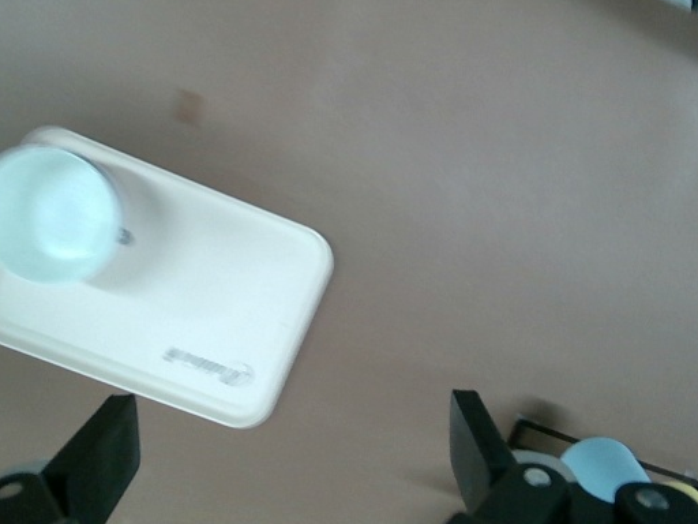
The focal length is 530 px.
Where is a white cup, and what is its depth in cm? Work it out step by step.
Location: (45, 210)
Endpoints: (8, 271), (83, 158)
Size in pixels = sqrt((83 - 8)^2 + (271 - 158)^2) = 136 px
Real size ≈ 11.7 cm
Distance from the camera = focal length * real size / size in pixels = 530 * 11.7 / 136 = 45.6 cm
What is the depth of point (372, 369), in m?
0.55
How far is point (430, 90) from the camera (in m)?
0.51
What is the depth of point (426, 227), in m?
0.53
